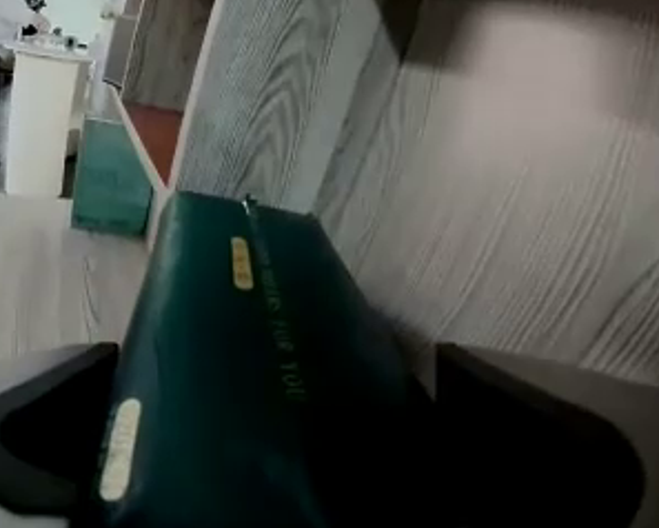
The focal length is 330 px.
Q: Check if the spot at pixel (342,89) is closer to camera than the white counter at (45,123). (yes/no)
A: yes
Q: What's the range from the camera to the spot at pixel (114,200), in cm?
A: 62.6 centimeters
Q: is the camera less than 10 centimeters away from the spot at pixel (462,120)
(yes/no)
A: no
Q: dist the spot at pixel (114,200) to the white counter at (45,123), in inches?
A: 42.8 inches
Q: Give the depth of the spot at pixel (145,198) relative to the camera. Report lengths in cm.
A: 66.0 centimeters
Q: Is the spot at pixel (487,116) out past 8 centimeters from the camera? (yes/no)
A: yes
